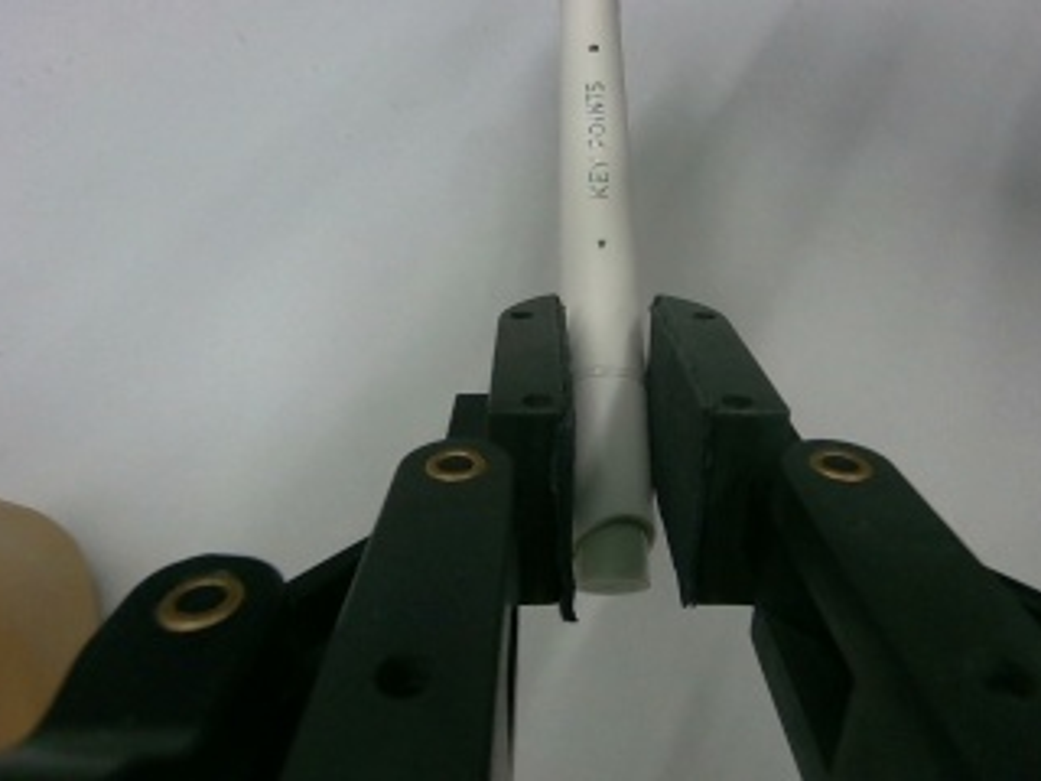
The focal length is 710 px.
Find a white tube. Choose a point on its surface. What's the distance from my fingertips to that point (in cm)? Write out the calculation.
Where the fingertips would meet: pixel (587, 360), depth ≈ 10.8 cm
White tube: pixel (600, 307), depth ≈ 9.9 cm
Ahead = object depth - fingertip depth = 9.9 - 10.8 = -0.9 cm
Right of the fingertips ≈ 0.1 cm
Down from the fingertips ≈ -0.7 cm
Distance = √(ahead² + right² + down²) = √((-0.9)² + 0.1² + (-0.7)²) = 1.1 cm
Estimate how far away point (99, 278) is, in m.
0.174
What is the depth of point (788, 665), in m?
0.074
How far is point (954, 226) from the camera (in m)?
0.178
